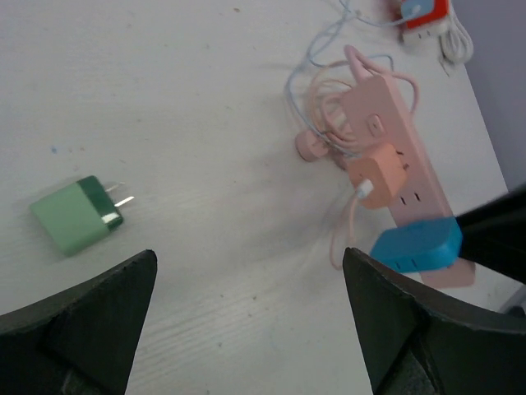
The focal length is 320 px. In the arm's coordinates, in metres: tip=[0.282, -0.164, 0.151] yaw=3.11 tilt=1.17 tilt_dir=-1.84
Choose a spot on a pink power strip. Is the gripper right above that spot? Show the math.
Pink power strip: at (376, 113)
Spot straight below the gripper: (175, 268)
Gap right in the image ≈ 0.125 m
Gap up in the image ≈ 0.123 m
Image right, in the arm's axes = (cos(yaw), sin(yaw)) = (cos(3.11), sin(3.11)) = (-1.000, 0.032)
Image up, in the arm's axes = (-sin(yaw), cos(yaw)) = (-0.032, -1.000)
Move = gap right × image right + gap up × image up = 0.125 × (-1.000, 0.032) + 0.123 × (-0.032, -1.000) = (-0.129, -0.119) m
Goal = tip + move = (0.282, -0.164) + (-0.129, -0.119) = (0.153, -0.283) m
Distance to move = √((-0.129)² + (-0.119)²) = 0.176 m
Lined up (within 0.02 m)? 0.176 ≥ 0.02, so no
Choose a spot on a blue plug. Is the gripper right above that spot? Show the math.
Blue plug: at (422, 246)
Spot straight below the gripper: (175, 268)
Gap right in the image ≈ 0.152 m
Gap up in the image ≈ 0.015 m
Image right, in the arm's axes = (cos(yaw), sin(yaw)) = (cos(3.11), sin(3.11)) = (-1.000, 0.032)
Image up, in the arm's axes = (-sin(yaw), cos(yaw)) = (-0.032, -1.000)
Move = gap right × image right + gap up × image up = 0.152 × (-1.000, 0.032) + 0.015 × (-0.032, -1.000) = (-0.152, -0.010) m
Goal = tip + move = (0.282, -0.164) + (-0.152, -0.010) = (0.130, -0.174) m
Distance to move = √((-0.152)² + (-0.010)²) = 0.152 m
Lined up (within 0.02 m)? 0.152 ≥ 0.02, so no
